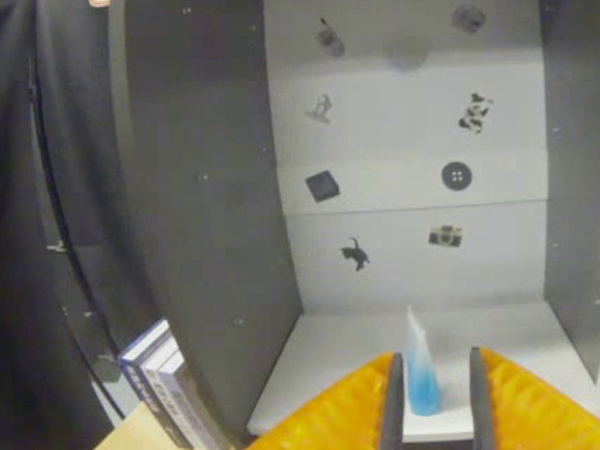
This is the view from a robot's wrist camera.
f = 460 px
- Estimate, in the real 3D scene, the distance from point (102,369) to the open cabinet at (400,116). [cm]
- 104.5 cm
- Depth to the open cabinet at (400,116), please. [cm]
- 54.2 cm
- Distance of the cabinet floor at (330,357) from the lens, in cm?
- 53.6 cm
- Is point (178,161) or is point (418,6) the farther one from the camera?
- point (418,6)
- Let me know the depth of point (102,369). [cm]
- 108.6 cm
